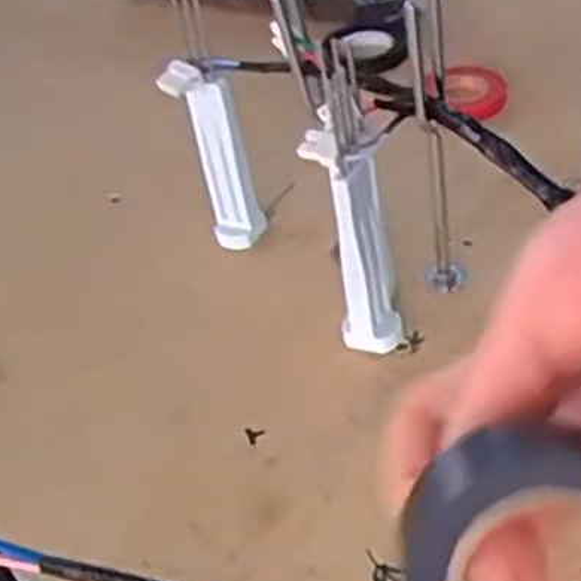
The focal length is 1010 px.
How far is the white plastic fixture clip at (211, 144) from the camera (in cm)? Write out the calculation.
Edges: (182, 60), (254, 245)
Actual size ≈ 10.6 cm
Size in the image = sqrt((254 - 182)^2 + (245 - 60)^2) = 199 px
Depth = focal length * actual size / size in the image = 1010 * 10.6 / 199 = 53.8 cm
